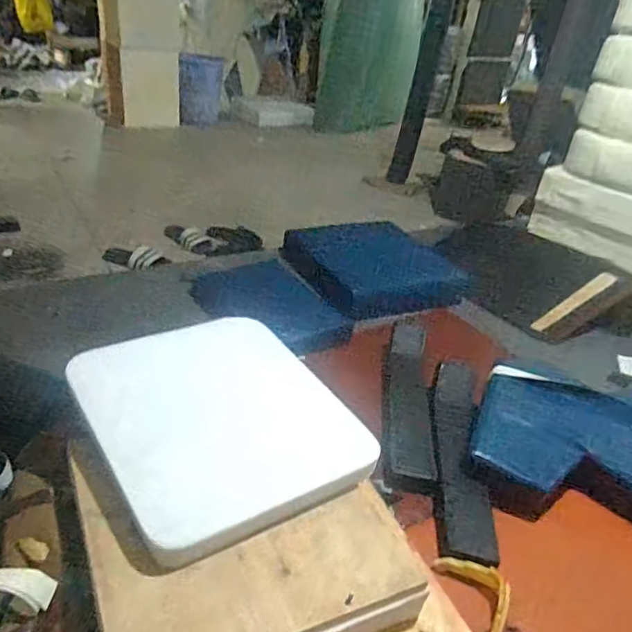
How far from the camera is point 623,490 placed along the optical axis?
121.8 centimetres

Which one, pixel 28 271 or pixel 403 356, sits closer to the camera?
pixel 403 356

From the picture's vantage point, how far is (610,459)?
124.3 cm

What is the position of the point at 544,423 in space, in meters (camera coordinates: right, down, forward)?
(0.517, 0.249, 1.253)

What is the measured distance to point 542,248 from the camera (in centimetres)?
235.0

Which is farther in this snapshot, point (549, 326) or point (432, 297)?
point (432, 297)

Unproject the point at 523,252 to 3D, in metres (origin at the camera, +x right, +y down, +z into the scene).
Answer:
(0.844, -0.251, 2.321)

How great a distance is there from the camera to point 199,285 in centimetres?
198.4

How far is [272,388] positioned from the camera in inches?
41.59

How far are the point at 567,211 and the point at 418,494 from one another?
134.9 centimetres

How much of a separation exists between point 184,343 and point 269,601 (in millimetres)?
528

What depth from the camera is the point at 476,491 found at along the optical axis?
3.675 feet

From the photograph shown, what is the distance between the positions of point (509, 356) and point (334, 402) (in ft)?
2.817

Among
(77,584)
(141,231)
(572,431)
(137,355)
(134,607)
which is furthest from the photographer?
(141,231)

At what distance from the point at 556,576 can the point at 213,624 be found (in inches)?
32.52

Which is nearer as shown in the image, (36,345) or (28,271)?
(36,345)

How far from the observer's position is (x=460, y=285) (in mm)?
2140

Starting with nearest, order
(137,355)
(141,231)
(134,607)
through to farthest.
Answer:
(134,607), (137,355), (141,231)

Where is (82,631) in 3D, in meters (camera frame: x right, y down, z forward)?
(-0.356, 0.481, 0.754)

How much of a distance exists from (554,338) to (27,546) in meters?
1.701

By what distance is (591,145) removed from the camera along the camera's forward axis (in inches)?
81.91

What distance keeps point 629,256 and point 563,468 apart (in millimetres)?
1053

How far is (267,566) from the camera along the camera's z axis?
0.784m
